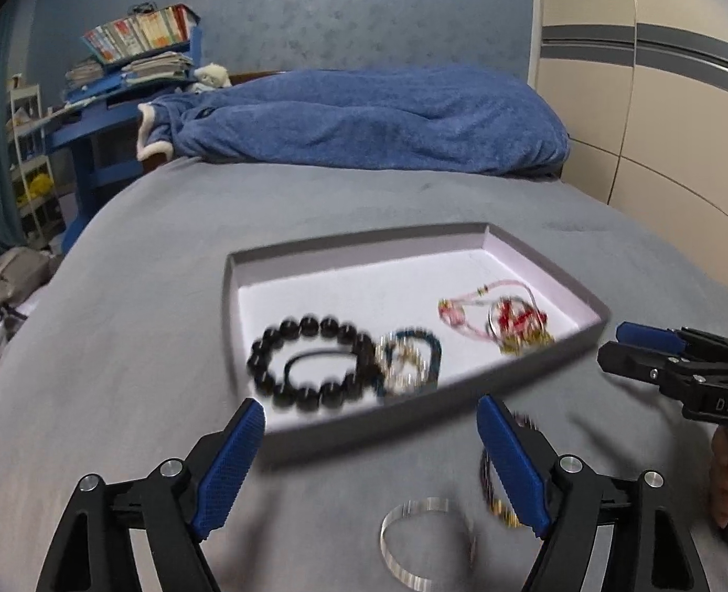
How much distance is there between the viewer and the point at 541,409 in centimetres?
18.3

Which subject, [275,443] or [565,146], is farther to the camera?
[565,146]

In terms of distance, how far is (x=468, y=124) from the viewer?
89.0cm

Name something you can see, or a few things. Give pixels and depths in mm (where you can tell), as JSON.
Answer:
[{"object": "silver bangle", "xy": [414, 547]}, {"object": "tray", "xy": [577, 337], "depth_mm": 203}]

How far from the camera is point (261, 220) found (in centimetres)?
43.8

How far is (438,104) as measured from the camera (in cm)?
92.9

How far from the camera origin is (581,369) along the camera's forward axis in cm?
21.4

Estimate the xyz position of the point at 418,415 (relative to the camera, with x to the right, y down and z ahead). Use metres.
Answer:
(0.029, 0.065, 0.166)

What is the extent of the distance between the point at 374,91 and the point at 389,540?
3.837 feet

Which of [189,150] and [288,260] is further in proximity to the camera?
[189,150]

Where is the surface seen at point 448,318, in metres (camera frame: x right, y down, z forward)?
(0.070, 0.018, 0.261)

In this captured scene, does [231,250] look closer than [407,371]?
No

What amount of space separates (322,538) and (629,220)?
0.982m

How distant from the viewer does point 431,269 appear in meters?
0.327

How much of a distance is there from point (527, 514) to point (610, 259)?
52.6 cm

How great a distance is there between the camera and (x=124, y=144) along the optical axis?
1226mm

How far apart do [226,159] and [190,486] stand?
0.935m

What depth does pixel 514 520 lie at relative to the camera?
0.121 meters
